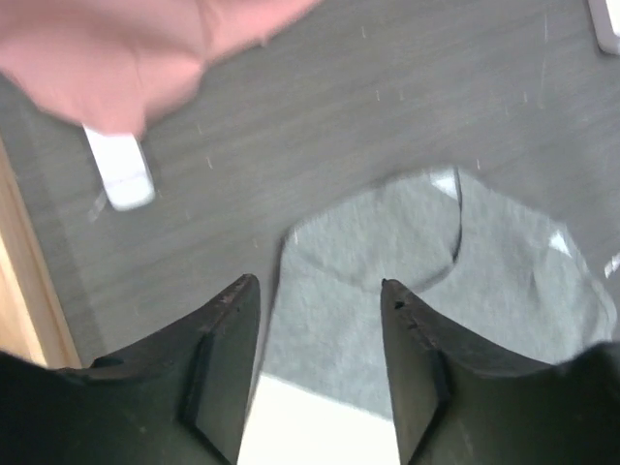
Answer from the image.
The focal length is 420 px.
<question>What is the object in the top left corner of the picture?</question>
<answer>A pink piece of cloth</answer>
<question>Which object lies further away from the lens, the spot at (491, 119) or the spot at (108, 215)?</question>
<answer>the spot at (491, 119)</answer>
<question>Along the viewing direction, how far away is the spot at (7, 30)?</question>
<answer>about 0.247m</answer>
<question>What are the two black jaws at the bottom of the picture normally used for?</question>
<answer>Gripping and picking things up</answer>
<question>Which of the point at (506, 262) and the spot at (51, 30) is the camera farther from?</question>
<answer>the point at (506, 262)</answer>
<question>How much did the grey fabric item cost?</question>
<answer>Can't tell from the photo</answer>
